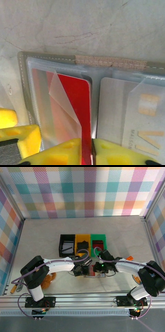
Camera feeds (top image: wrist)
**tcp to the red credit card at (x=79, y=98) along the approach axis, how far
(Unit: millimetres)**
~17 mm.

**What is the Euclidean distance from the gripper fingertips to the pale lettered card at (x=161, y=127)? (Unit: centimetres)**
~5 cm.

